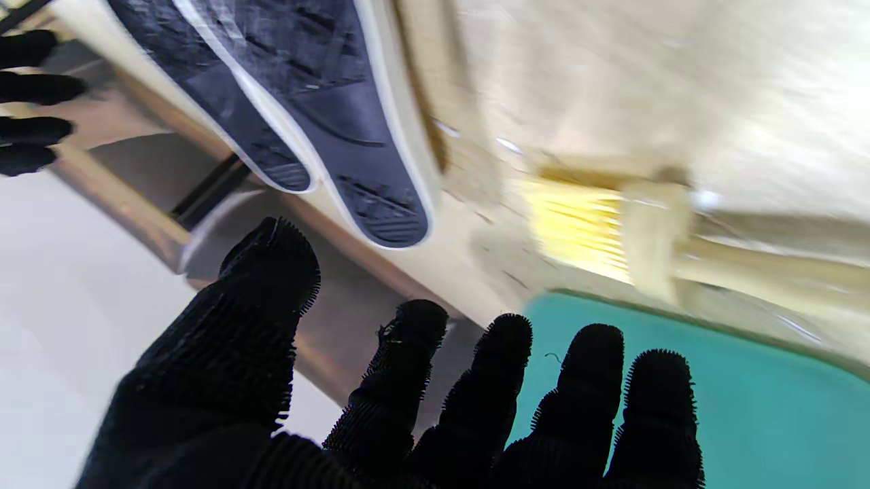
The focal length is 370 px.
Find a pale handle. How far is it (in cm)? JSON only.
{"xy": [820, 287], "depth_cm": 13.4}
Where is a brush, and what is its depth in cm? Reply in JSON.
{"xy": [614, 231], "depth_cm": 17.4}
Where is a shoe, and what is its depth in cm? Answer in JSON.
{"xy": [309, 51], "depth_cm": 16.2}
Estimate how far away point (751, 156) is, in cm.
13.3
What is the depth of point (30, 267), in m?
0.567
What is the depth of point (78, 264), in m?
0.576
